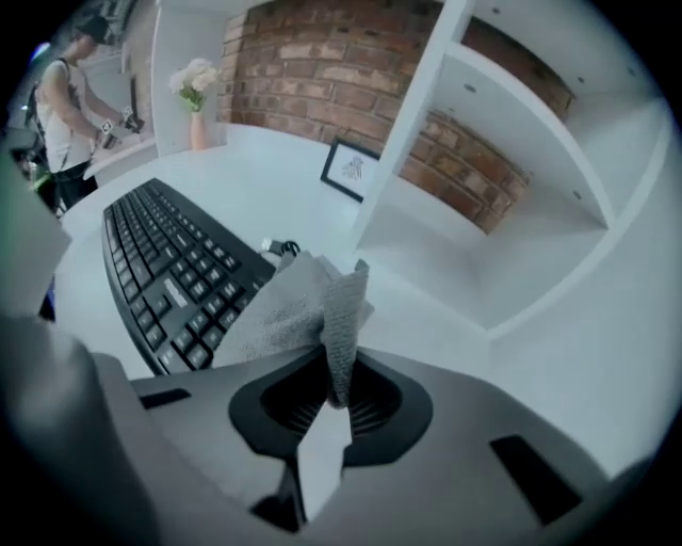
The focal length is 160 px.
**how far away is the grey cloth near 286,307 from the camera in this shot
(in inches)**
Around 4.8 inches.

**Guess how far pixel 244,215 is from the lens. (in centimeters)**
Around 22.1 centimeters.

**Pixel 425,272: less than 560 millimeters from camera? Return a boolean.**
True

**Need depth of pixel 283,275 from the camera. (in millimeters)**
Around 136 millimeters.

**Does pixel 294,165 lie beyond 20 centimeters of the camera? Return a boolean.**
True

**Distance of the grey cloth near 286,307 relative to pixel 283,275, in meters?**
Around 0.029 meters.

